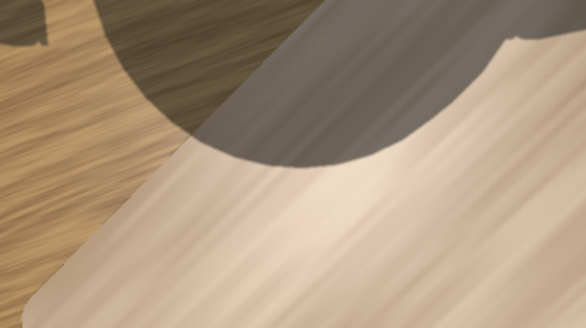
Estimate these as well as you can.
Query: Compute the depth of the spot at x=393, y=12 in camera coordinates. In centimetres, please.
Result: 19.2 cm.
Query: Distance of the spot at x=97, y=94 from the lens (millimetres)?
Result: 201 mm.
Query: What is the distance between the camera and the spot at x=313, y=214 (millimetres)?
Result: 204 mm.
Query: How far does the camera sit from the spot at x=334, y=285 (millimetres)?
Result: 207 mm.
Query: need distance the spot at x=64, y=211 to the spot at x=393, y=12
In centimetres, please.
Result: 8.8 cm.
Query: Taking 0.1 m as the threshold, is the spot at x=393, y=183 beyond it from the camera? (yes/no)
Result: Yes.
